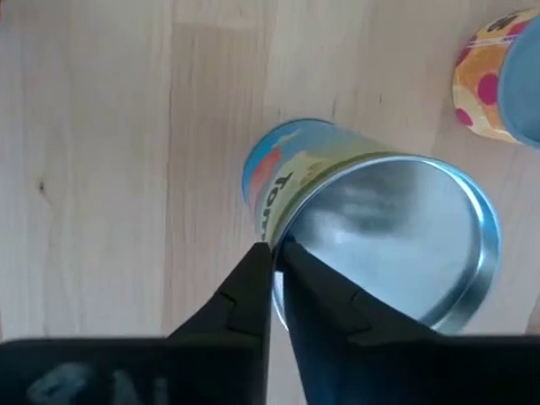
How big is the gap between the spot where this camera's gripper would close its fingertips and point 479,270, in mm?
69

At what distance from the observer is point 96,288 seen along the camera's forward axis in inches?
7.77

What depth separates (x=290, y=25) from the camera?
17.3cm

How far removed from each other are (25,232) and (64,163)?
0.045 meters

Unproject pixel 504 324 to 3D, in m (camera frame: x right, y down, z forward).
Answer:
(0.150, 0.078, 0.247)

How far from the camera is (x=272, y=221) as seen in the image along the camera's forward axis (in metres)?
0.112

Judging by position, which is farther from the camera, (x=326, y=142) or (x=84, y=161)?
(x=84, y=161)

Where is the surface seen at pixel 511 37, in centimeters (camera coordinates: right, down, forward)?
(10.3, -7.1, 16.5)

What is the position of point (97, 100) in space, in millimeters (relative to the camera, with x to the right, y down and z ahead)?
(-84, -49, 168)

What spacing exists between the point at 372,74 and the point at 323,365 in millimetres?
154

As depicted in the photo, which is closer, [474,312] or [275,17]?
[474,312]

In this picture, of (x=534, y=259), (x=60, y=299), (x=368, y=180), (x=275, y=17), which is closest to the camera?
(x=368, y=180)

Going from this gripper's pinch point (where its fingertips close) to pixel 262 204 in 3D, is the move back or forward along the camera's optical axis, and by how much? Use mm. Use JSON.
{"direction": "forward", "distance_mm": 20}

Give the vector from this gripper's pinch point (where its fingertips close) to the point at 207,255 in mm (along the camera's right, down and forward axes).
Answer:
(-35, 12, 92)

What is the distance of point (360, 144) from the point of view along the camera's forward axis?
118 millimetres

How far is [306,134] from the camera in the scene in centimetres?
15.3

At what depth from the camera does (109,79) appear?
16.6 centimetres

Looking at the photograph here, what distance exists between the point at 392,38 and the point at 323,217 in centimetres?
11.4

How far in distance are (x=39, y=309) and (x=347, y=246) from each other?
7.09 inches

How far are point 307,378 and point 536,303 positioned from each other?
0.752 feet

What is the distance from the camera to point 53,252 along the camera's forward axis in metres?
0.187

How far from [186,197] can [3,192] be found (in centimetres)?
9.4

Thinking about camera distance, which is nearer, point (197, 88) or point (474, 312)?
point (474, 312)

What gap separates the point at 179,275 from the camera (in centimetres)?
20.2

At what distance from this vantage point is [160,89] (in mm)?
171

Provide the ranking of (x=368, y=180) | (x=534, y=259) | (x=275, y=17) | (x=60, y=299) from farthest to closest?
(x=534, y=259) → (x=60, y=299) → (x=275, y=17) → (x=368, y=180)

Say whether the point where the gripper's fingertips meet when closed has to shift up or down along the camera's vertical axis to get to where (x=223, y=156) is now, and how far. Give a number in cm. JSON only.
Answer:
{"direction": "up", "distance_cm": 4.1}
